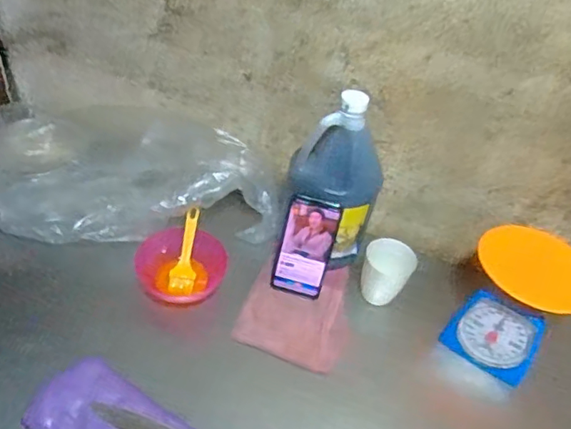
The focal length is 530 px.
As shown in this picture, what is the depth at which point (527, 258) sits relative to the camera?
0.77 m

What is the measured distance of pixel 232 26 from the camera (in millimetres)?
848

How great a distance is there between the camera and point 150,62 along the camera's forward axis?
954 millimetres

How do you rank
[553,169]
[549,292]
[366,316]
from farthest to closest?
[366,316], [553,169], [549,292]

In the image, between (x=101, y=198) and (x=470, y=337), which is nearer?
(x=470, y=337)

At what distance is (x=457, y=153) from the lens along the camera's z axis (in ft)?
2.80

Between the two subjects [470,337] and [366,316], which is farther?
[366,316]

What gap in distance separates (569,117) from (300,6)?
0.41 meters

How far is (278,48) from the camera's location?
849 millimetres

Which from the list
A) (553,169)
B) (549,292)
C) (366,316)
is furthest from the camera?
(366,316)

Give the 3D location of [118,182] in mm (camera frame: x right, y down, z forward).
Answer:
(-312, -59, 977)

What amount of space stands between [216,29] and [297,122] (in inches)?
8.00

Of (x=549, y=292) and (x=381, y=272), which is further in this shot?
(x=381, y=272)

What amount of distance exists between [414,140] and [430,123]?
39 mm

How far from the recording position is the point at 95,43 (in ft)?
3.17

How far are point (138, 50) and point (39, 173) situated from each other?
0.918 ft

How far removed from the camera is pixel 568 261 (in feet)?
2.51

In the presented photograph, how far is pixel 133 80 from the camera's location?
3.256 ft

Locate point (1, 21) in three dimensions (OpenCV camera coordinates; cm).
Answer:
(-55.2, -37.4, 100.4)

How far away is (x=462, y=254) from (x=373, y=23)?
0.43 metres

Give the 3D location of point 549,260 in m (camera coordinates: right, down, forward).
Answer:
(0.363, 0.064, 0.762)

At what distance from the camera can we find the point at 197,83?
3.082 feet

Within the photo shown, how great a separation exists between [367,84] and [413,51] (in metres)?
0.09
